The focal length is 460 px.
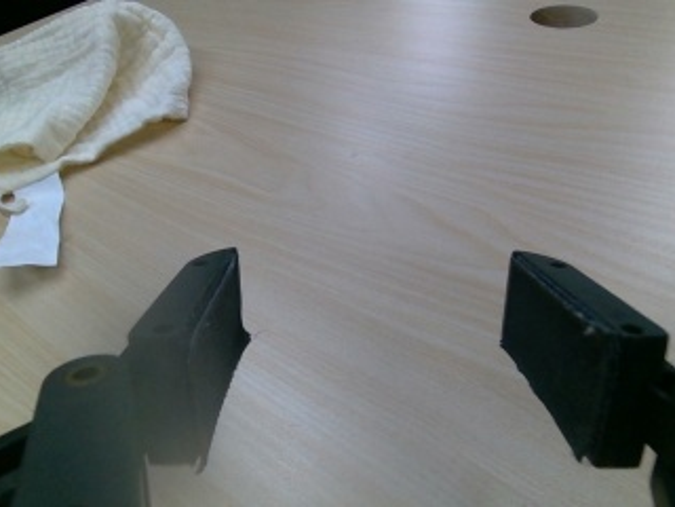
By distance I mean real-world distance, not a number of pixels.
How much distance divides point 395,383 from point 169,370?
10.7 centimetres

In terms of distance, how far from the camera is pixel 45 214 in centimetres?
25.4

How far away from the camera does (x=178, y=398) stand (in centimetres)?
6.9

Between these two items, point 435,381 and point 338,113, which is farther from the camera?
point 338,113

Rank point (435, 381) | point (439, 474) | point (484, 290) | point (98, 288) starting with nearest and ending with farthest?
point (439, 474) < point (435, 381) < point (484, 290) < point (98, 288)

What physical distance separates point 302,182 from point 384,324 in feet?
0.341

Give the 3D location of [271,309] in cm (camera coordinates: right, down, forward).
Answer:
(-2.8, 2.3, 19.1)

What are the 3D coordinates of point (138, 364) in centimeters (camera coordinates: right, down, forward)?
(-2.9, 1.6, 6.7)

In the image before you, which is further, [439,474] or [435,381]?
[435,381]

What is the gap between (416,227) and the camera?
0.707 ft

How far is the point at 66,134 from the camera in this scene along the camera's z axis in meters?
0.294

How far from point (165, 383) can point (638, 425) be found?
73mm

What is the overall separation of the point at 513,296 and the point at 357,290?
0.323 feet

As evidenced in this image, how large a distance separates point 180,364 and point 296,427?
9.6 centimetres

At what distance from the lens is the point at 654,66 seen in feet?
0.956

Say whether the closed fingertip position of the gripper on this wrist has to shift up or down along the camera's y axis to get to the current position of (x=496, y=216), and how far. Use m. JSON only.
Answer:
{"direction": "up", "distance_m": 0.024}

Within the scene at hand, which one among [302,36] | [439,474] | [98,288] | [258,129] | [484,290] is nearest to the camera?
[439,474]

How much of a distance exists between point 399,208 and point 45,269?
17.8 centimetres

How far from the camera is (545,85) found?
0.954ft

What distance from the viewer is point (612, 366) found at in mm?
70

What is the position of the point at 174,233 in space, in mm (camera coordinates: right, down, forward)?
(-84, -10, 233)

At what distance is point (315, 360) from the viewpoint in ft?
0.563

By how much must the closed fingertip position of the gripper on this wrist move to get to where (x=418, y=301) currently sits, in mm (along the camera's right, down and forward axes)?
(25, 13, 73)

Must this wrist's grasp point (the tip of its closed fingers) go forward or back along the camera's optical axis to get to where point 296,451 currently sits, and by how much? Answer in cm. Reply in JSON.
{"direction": "forward", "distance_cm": 3.6}

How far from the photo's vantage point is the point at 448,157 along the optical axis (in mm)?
250

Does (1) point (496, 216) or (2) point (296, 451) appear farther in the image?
(1) point (496, 216)

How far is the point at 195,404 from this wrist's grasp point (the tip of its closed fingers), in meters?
0.054
